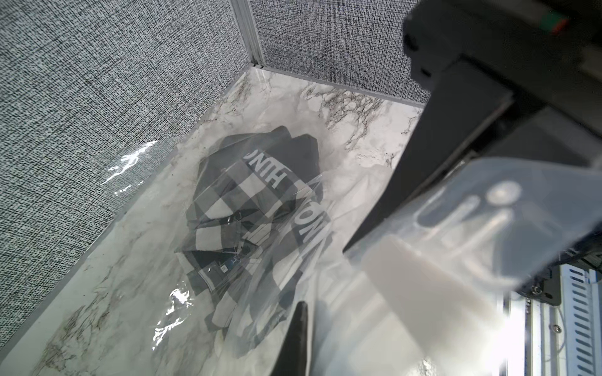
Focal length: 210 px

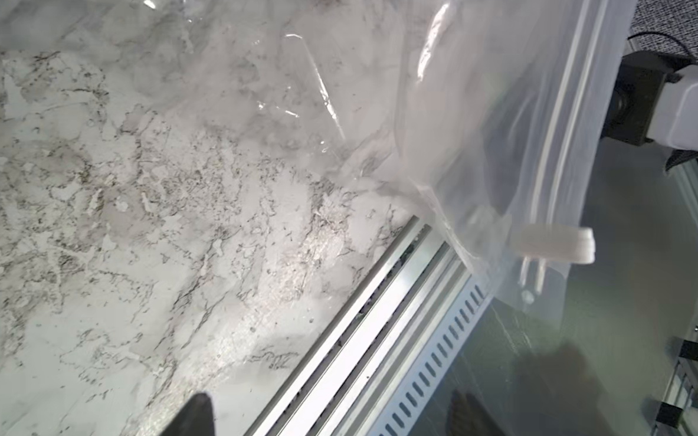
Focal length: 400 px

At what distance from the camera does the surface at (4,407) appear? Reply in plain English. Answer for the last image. Depth: 23.3 cm.
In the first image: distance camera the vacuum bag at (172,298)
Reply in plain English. It's about 36.1 cm away.
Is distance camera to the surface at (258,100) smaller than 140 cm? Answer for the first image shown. yep
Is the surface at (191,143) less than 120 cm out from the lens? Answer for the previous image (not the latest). yep
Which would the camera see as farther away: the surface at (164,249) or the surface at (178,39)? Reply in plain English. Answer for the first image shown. The surface at (178,39) sits farther back.
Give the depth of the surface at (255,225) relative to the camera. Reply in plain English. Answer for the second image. Approximately 31.1 cm.
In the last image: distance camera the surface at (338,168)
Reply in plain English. Somewhere near 34.9 cm.
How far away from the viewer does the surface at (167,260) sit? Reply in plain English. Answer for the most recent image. Its depth is about 27.7 cm.
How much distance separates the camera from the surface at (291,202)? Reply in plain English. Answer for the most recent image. Maybe 32.6 cm.
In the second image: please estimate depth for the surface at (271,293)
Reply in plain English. 32.1 cm or so.
